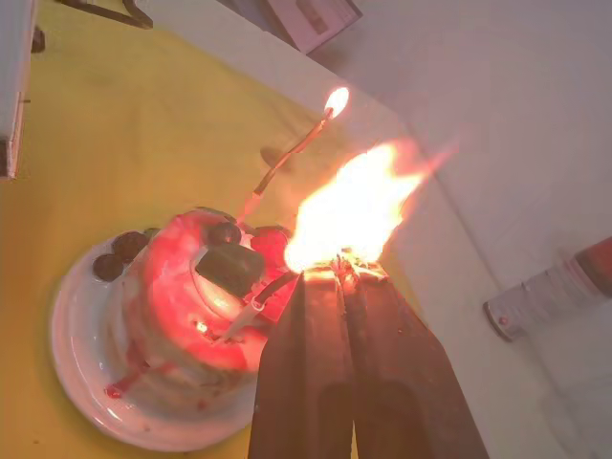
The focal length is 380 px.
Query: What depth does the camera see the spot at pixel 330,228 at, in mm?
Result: 102 mm.
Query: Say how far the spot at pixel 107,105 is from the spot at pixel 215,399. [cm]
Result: 23.3 cm.
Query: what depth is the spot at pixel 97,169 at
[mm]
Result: 240 mm.
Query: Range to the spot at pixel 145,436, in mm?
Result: 163 mm.
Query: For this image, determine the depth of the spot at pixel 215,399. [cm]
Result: 16.9 cm.
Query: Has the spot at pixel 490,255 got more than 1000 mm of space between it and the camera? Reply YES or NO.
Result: NO.
